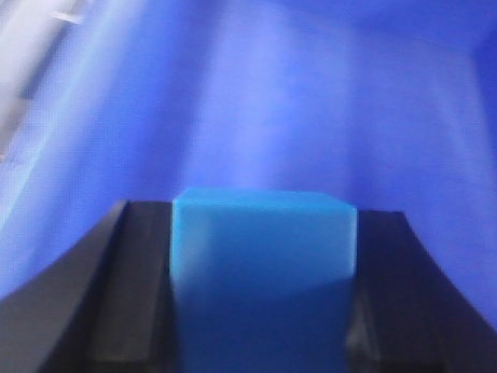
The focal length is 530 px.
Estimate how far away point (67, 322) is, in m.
0.07
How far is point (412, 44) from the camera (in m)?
0.56
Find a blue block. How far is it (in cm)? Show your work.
Location: (263, 261)
Opposite edges: (174, 287), (351, 293)
Apparent size = sqrt((351 - 174)^2 + (293 - 287)^2) = 177 px
True size: about 3.1 cm
Distance = focal length * true size / apparent size = 530 * 3.1 / 177 = 9.3 cm
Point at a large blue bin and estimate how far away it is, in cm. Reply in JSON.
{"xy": [385, 52], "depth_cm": 54.3}
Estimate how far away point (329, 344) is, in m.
0.10
